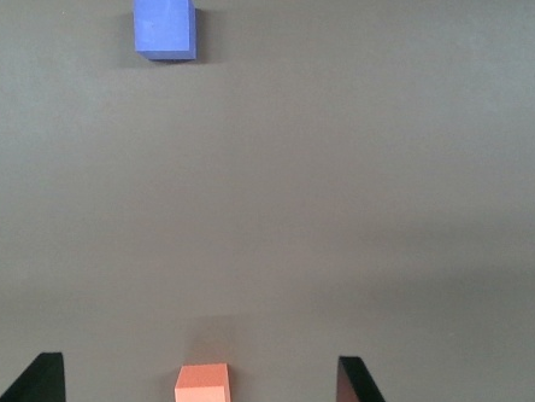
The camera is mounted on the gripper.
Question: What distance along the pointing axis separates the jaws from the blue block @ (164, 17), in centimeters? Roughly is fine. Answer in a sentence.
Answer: The approach-axis offset between the TCP and the blue block @ (164, 17) is 36 centimeters.

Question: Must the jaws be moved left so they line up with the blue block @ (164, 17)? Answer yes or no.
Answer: yes

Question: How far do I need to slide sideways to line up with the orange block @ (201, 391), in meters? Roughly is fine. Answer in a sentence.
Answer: Relative to the jaws, the side-to-side position of the orange block @ (201, 391) is 0.03 meters left.

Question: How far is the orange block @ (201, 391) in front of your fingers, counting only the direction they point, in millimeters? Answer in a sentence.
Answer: Measured along the approach axis, the fingertips are short of the orange block @ (201, 391) by 377 millimeters.

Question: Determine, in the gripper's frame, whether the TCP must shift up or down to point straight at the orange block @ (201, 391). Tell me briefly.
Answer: Move down.

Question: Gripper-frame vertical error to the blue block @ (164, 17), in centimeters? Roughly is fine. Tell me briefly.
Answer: The gripper should go 21 centimeters up.

